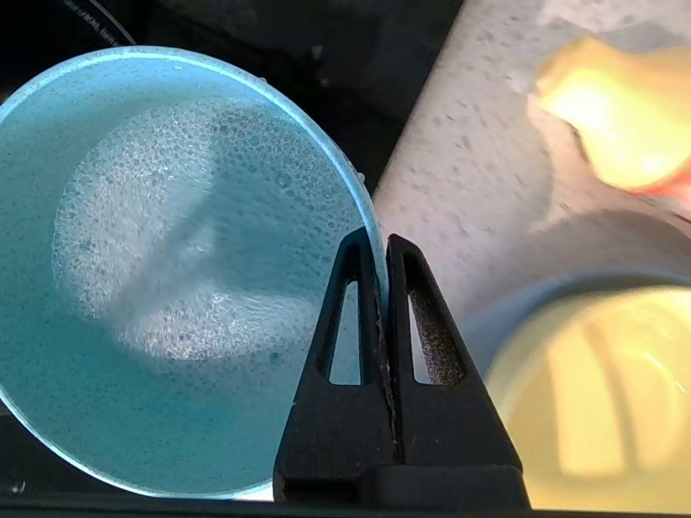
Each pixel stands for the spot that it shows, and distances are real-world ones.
point-to-point distance the point at (73, 406)–the point at (276, 140): 4.7 in
the point at (674, 432) → the point at (87, 335) length: 10.2 in
farther one between the point at (674, 432) and the point at (211, 411): the point at (674, 432)
depth to the point at (73, 406): 6.5 in
distance the point at (65, 110) to the point at (211, 411): 4.7 in
